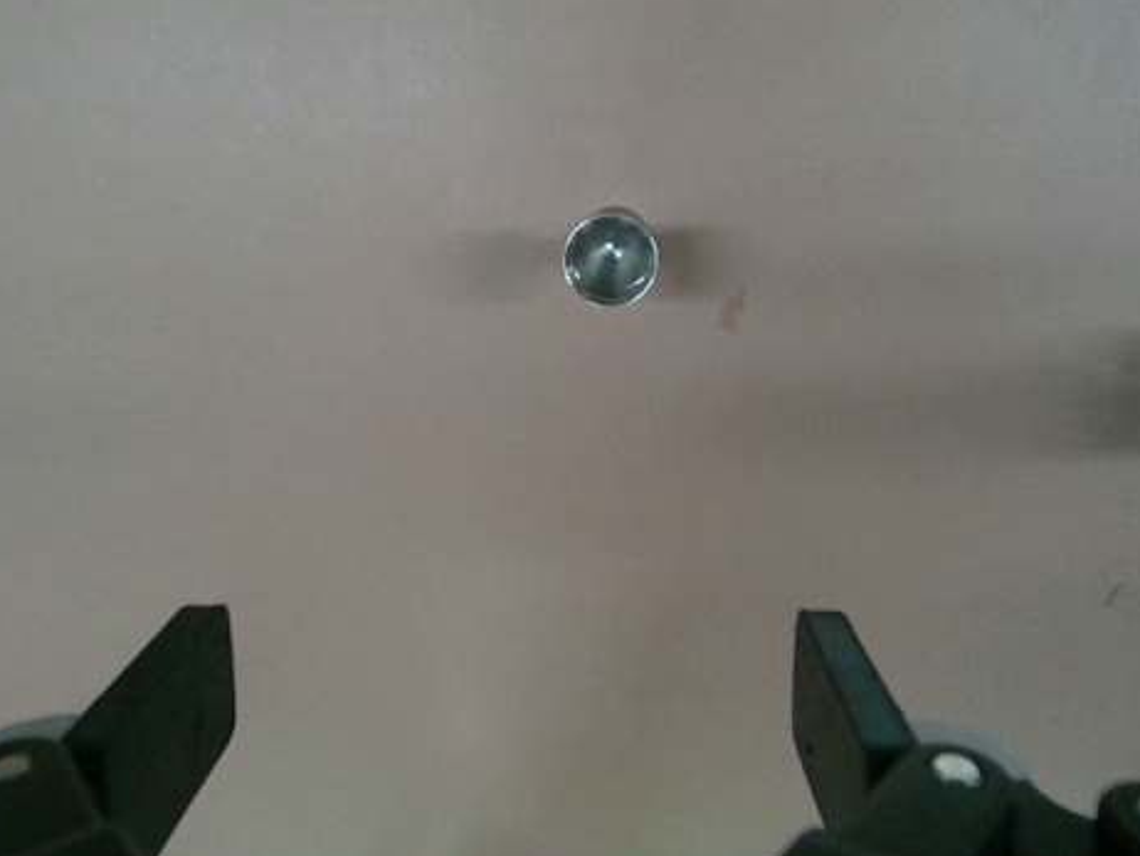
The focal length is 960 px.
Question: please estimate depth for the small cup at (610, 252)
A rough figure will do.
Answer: 19 inches

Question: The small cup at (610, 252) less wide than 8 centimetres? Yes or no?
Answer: yes

